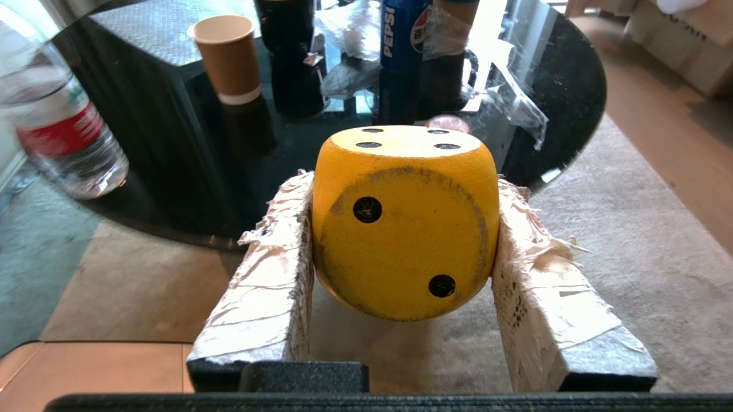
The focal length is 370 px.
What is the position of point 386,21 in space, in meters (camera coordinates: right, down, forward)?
(0.026, -0.267, 0.516)

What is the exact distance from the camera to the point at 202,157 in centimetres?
43.8

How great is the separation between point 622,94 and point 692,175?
418 mm

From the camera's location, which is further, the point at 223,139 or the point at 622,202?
the point at 622,202

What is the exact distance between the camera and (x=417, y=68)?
1.862ft

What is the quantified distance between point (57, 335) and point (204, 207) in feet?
2.03

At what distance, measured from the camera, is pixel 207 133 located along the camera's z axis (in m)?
0.47

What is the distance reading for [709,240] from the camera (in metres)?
0.89

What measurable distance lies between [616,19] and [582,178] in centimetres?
119.2

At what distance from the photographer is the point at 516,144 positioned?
0.46m

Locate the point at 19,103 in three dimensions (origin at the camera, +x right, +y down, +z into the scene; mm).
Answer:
(-293, -90, 307)

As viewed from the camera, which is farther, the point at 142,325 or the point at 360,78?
the point at 142,325

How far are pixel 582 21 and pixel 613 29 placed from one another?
133 millimetres

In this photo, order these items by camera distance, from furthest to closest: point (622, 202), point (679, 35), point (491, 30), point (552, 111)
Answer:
point (679, 35), point (622, 202), point (491, 30), point (552, 111)

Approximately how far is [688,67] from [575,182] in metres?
0.84

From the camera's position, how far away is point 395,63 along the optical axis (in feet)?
1.83

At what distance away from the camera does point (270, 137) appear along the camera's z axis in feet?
1.52

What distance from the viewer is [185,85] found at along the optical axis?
535mm

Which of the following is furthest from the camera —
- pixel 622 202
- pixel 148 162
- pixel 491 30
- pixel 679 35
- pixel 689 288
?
pixel 679 35

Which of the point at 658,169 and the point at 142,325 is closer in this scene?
the point at 142,325

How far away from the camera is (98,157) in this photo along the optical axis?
1.223ft

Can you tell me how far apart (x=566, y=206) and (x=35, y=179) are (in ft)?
4.71

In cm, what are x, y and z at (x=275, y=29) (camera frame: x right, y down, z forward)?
(-13.8, -27.0, 54.4)
